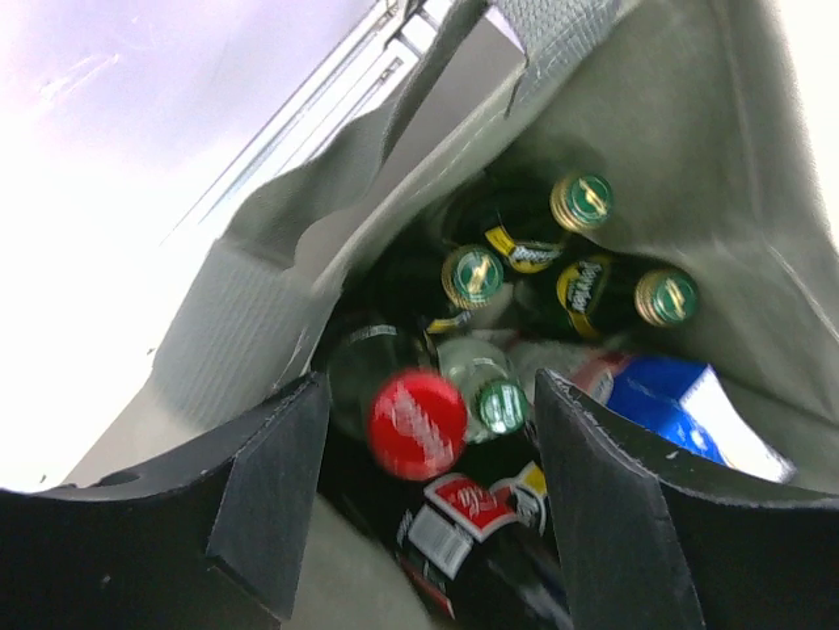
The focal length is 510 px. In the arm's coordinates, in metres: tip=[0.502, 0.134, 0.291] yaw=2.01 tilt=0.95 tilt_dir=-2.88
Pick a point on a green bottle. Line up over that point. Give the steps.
Green bottle: at (598, 295)
Going straight down, the gripper lands at: (429, 381)
Gap right in the image ≈ 0.132 m
Gap up in the image ≈ 0.039 m
Image right, in the arm's axes = (cos(yaw), sin(yaw)) = (cos(2.01), sin(2.01)) = (-0.425, 0.905)
Image up, in the arm's axes = (-sin(yaw), cos(yaw)) = (-0.905, -0.425)
Move = gap right × image right + gap up × image up = 0.132 × (-0.425, 0.905) + 0.039 × (-0.905, -0.425) = (-0.091, 0.103) m
Goal = tip + move = (0.502, 0.134) + (-0.091, 0.103) = (0.411, 0.237) m
Distance to move = √((-0.091)² + 0.103²) = 0.137 m
Already lined up (within 0.02 m)? 0.137 ≥ 0.02, so no
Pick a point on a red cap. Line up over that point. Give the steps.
Red cap: at (417, 416)
Going straight down, the gripper lands at: (429, 381)
Gap right in the image ≈ -0.006 m
Gap up in the image ≈ -0.008 m
Image right, in the arm's axes = (cos(yaw), sin(yaw)) = (cos(2.01), sin(2.01)) = (-0.425, 0.905)
Image up, in the arm's axes = (-sin(yaw), cos(yaw)) = (-0.905, -0.425)
Move = gap right × image right + gap up × image up = -0.006 × (-0.425, 0.905) + (-0.008) × (-0.905, -0.425) = (0.010, -0.002) m
Goal = tip + move = (0.502, 0.134) + (0.010, -0.002) = (0.512, 0.132) m
Distance to move = √(0.010² + (-0.002)²) = 0.010 m
Already lined up (within 0.02 m)? 0.010 < 0.02, so yes
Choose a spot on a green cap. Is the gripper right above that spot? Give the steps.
Green cap: at (502, 400)
Going straight down, the gripper lands at: (429, 381)
Gap right in the image ≈ 0.060 m
Gap up in the image ≈ -0.018 m
Image right, in the arm's axes = (cos(yaw), sin(yaw)) = (cos(2.01), sin(2.01)) = (-0.425, 0.905)
Image up, in the arm's axes = (-sin(yaw), cos(yaw)) = (-0.905, -0.425)
Move = gap right × image right + gap up × image up = 0.060 × (-0.425, 0.905) + (-0.018) × (-0.905, -0.425) = (-0.009, 0.062) m
Goal = tip + move = (0.502, 0.134) + (-0.009, 0.062) = (0.493, 0.196) m
Distance to move = √((-0.009)² + 0.062²) = 0.063 m
Lined up (within 0.02 m)? 0.063 ≥ 0.02, so no
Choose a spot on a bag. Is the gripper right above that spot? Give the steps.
Bag: at (686, 110)
Going straight down, the gripper lands at: (429, 381)
Gap right in the image ≈ 0.113 m
Gap up in the image ≈ 0.105 m
Image right, in the arm's axes = (cos(yaw), sin(yaw)) = (cos(2.01), sin(2.01)) = (-0.425, 0.905)
Image up, in the arm's axes = (-sin(yaw), cos(yaw)) = (-0.905, -0.425)
Move = gap right × image right + gap up × image up = 0.113 × (-0.425, 0.905) + 0.105 × (-0.905, -0.425) = (-0.143, 0.058) m
Goal = tip + move = (0.502, 0.134) + (-0.143, 0.058) = (0.359, 0.192) m
Distance to move = √((-0.143)² + 0.058²) = 0.154 m
Lined up (within 0.02 m)? 0.154 ≥ 0.02, so no
